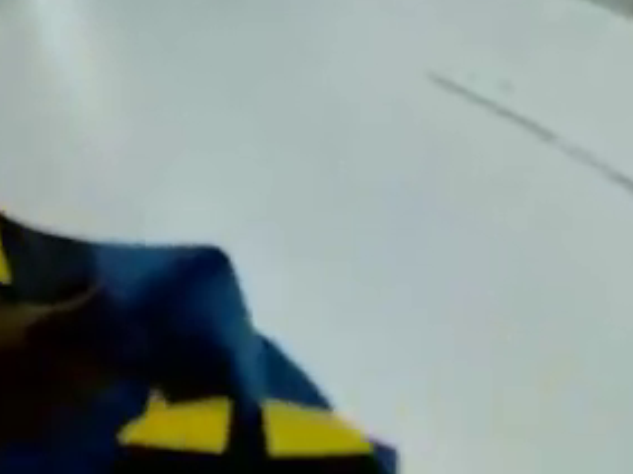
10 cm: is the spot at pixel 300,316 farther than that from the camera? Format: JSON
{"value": true}
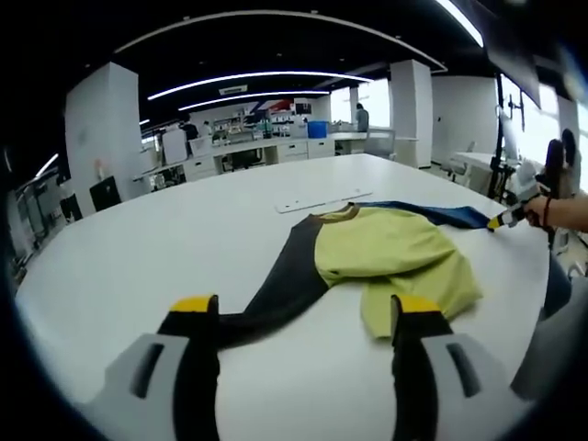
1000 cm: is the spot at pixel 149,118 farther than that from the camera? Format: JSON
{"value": false}
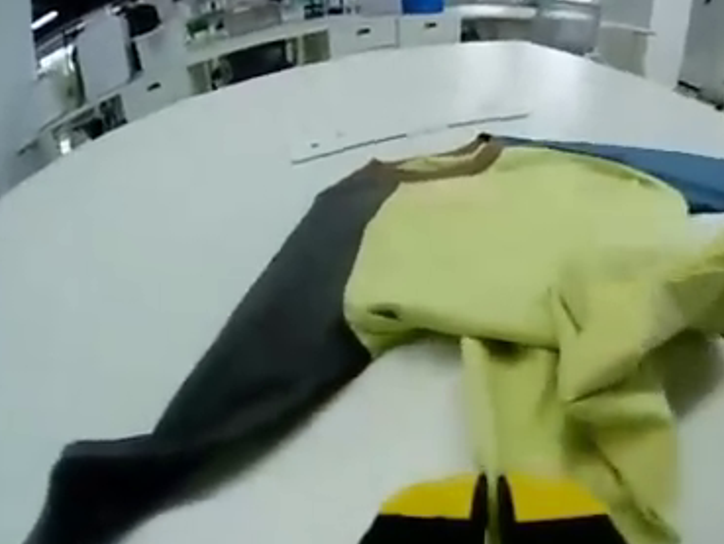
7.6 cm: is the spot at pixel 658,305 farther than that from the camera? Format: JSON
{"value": true}
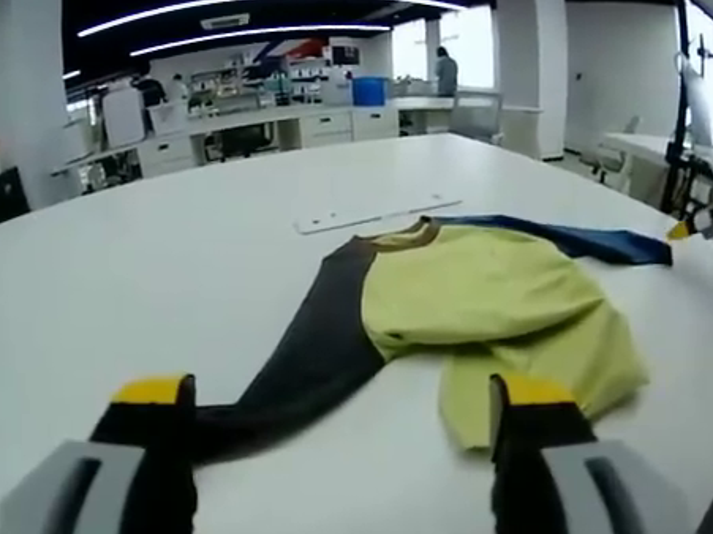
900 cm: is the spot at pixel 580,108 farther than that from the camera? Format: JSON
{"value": false}
